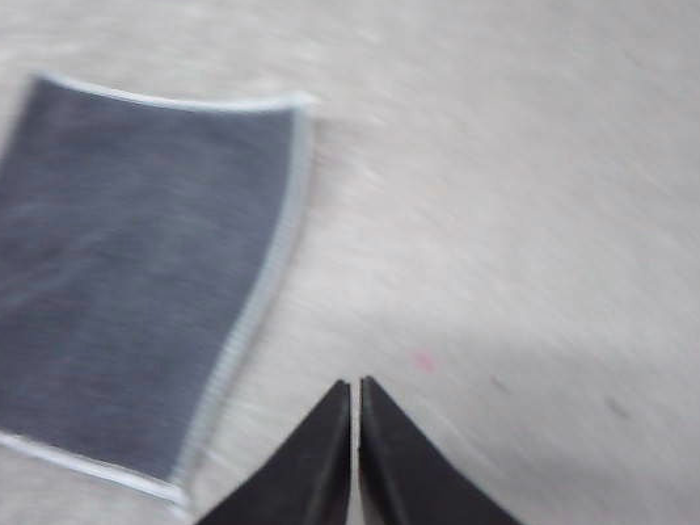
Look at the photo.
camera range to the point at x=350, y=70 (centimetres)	43.5
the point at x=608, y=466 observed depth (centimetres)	26.5
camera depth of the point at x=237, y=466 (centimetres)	28.5
